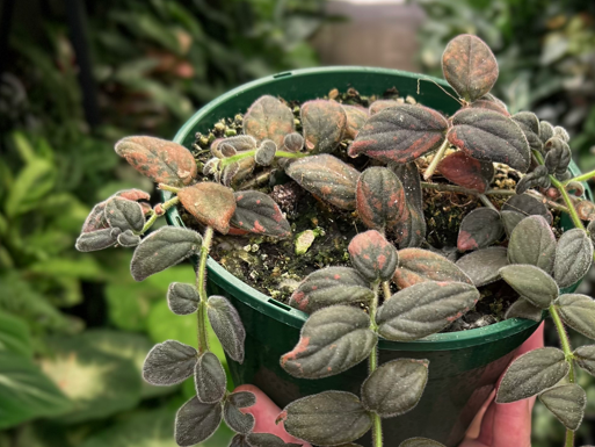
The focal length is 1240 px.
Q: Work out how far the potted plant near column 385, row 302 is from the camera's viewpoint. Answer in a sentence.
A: Seen from the camera, the potted plant near column 385, row 302 lies at a depth of 38.4 cm.
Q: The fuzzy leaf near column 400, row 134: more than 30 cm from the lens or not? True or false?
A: true
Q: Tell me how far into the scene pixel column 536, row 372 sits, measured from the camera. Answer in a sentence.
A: Along the camera's viewing axis, pixel column 536, row 372 is 38.9 cm out.
